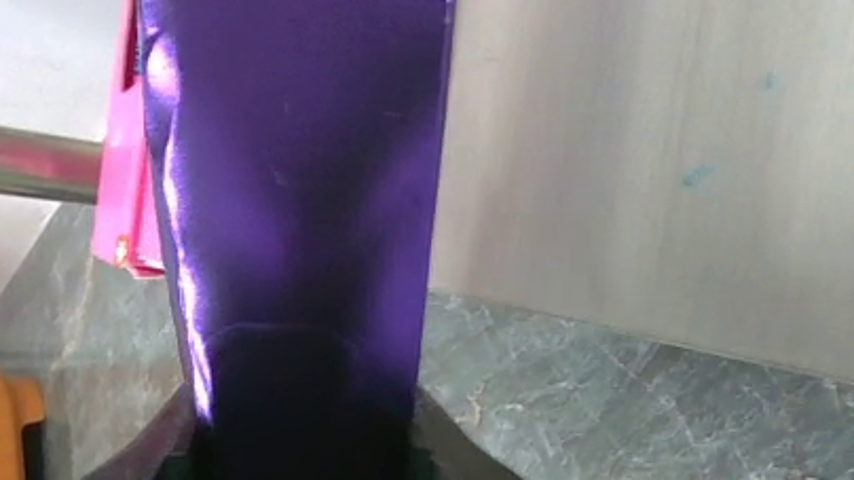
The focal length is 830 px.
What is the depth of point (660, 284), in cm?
14.6
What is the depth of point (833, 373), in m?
0.122
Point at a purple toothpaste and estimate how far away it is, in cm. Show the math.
Pixel: (301, 91)
Edge pixels: (163, 247), (430, 247)
Size in pixels = 430 - 163 = 267 px
True size: about 3.5 cm
Distance = focal length * true size / size in pixels = 830 * 3.5 / 267 = 10.9 cm
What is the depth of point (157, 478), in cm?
9.7
